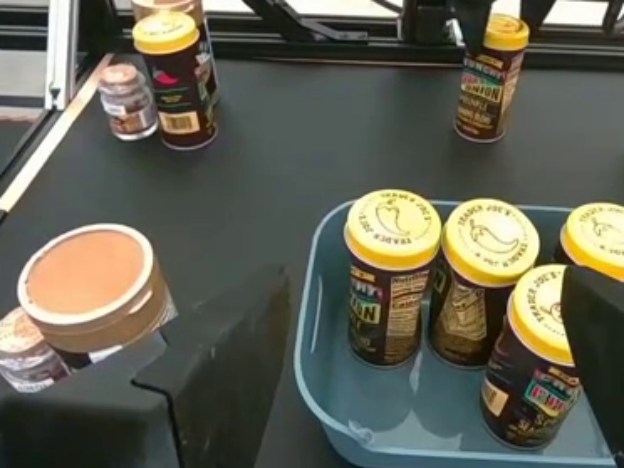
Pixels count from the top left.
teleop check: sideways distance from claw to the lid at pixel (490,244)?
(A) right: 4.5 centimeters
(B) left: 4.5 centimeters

(A)

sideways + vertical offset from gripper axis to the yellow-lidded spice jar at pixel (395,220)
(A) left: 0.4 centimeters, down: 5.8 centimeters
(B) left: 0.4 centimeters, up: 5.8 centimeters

(A)

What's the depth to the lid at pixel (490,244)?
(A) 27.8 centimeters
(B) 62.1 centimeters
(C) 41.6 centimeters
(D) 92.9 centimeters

(A)

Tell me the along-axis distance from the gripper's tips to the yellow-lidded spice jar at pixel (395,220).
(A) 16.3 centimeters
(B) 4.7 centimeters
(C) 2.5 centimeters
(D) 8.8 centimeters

(A)

